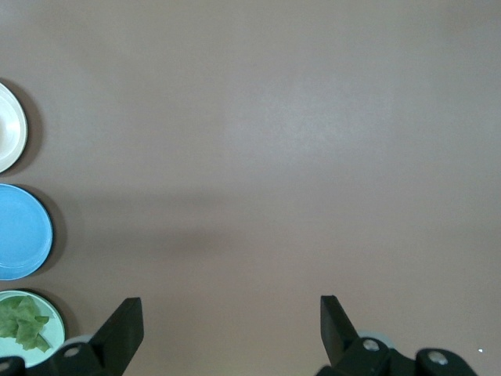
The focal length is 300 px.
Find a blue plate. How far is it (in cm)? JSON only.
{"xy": [25, 221], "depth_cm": 61.5}
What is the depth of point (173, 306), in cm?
64.8
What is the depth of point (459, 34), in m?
0.585
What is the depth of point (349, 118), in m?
0.604
